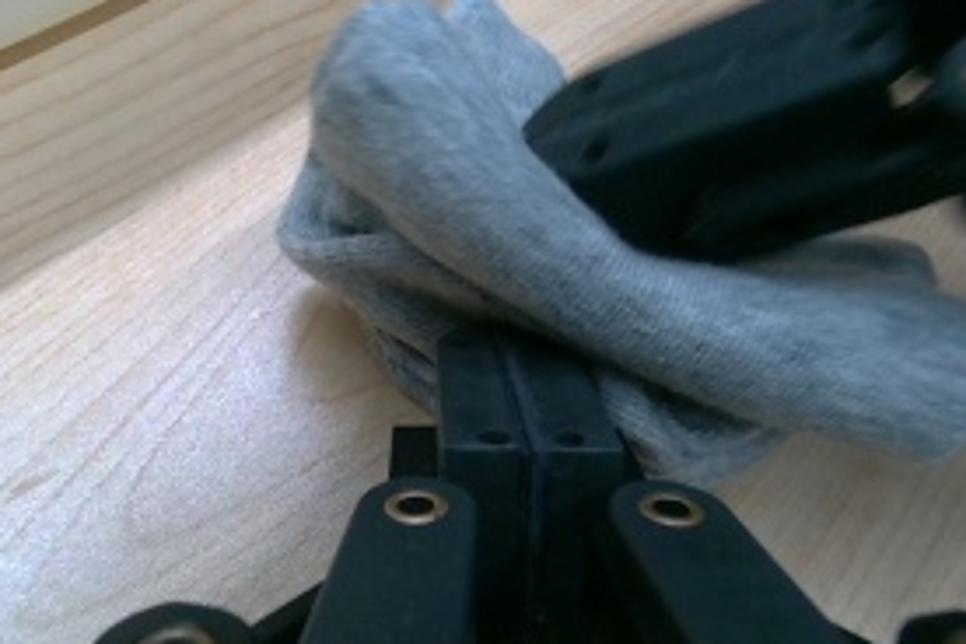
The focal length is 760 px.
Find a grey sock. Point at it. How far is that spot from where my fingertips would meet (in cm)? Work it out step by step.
Where the fingertips would meet: at (488, 394), depth ≈ 11.4 cm
Grey sock: at (470, 222), depth ≈ 7.3 cm
Ahead = object depth - fingertip depth = 7.3 - 11.4 = -4.1 cm
Right of the fingertips ≈ -0.5 cm
Down from the fingertips ≈ -1.9 cm
Total distance = √(ahead² + right² + down²) = √((-4.1)² + (-0.5)² + (-1.9)²) = 4.5 cm
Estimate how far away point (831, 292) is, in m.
0.075
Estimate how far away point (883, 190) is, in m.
0.071
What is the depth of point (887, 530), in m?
0.114
